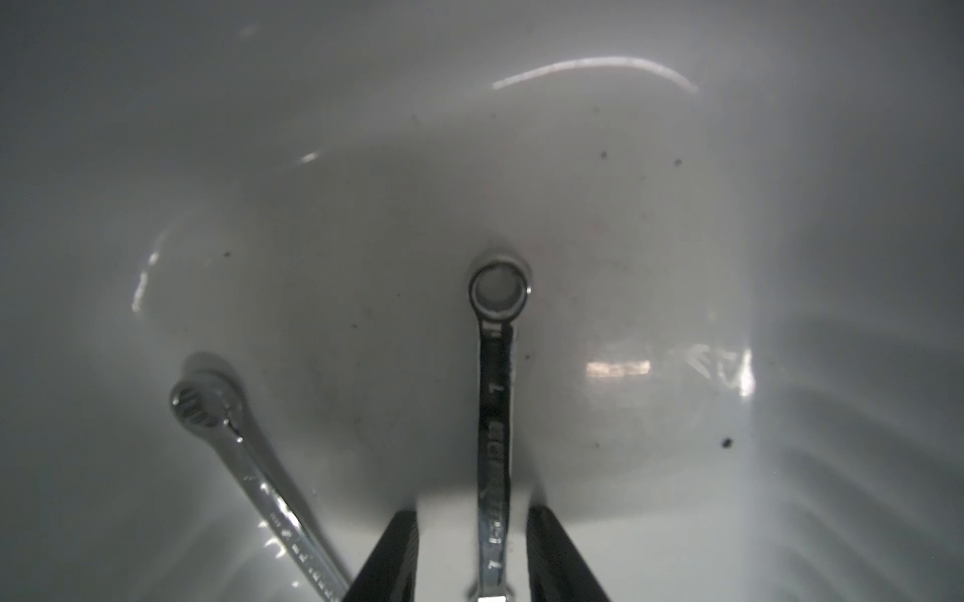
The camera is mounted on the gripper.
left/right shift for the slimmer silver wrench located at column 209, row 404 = Left 6.3 cm.
